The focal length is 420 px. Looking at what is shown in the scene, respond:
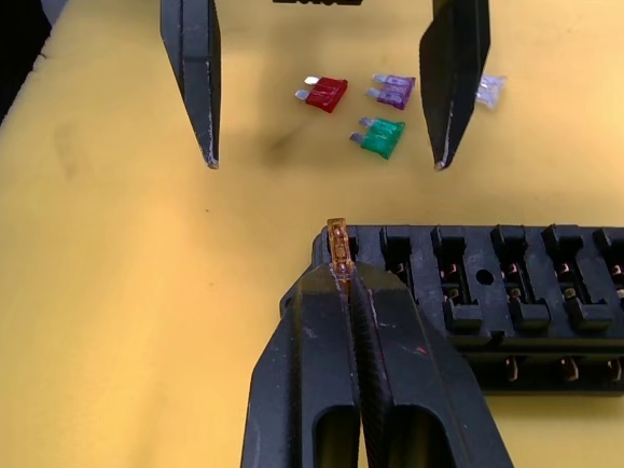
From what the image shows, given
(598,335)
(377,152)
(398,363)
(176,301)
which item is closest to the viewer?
(398,363)

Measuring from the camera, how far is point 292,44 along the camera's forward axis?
208 mm

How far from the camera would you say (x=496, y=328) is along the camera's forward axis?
0.11m

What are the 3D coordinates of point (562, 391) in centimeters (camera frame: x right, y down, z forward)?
(7.2, 4.5, 11.9)

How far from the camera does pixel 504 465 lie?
5.4cm

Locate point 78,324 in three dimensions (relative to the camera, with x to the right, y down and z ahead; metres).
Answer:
(-0.074, 0.029, 0.130)

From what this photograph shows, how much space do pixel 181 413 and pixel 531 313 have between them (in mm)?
98

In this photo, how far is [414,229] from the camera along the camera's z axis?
12.3 centimetres

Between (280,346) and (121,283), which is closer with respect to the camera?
(280,346)

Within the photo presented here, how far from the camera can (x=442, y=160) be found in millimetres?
137

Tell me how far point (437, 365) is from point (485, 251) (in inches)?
2.52

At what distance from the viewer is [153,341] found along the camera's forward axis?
0.13 meters

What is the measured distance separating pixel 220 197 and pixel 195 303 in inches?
1.69

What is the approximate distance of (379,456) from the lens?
6.3 cm

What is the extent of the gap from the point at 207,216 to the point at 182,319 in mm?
40

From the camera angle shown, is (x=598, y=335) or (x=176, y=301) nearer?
(x=598, y=335)

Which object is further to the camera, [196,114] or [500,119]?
[500,119]

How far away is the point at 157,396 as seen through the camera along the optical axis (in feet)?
0.39

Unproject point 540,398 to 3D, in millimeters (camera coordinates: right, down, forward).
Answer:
(68, 49, 124)

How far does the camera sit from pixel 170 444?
0.11 metres

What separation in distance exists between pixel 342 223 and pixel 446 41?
7.0 centimetres

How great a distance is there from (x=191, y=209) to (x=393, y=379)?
0.11m

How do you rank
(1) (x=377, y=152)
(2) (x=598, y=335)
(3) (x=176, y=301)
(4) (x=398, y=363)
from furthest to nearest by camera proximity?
(1) (x=377, y=152) > (3) (x=176, y=301) > (2) (x=598, y=335) > (4) (x=398, y=363)
